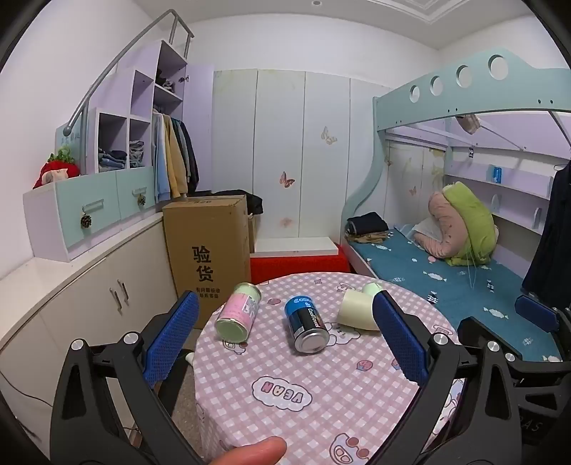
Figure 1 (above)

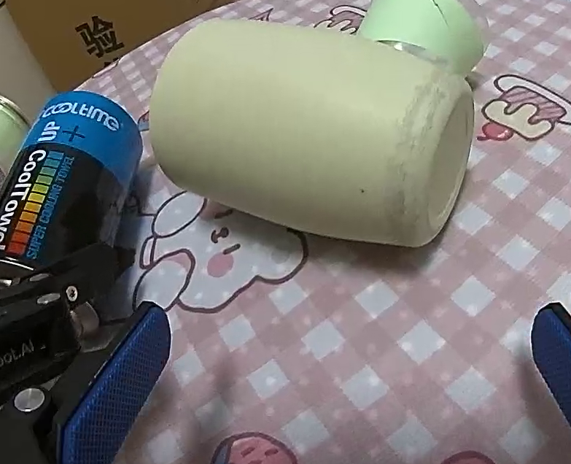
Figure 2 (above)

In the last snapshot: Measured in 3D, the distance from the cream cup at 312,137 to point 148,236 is 0.12 metres.
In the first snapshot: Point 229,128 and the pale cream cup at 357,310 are 1.67 metres apart.
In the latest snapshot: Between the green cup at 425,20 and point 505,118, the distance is 0.06 metres.
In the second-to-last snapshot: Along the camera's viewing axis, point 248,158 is 1.70 metres out.
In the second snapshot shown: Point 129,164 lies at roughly 0.22 metres from the camera.
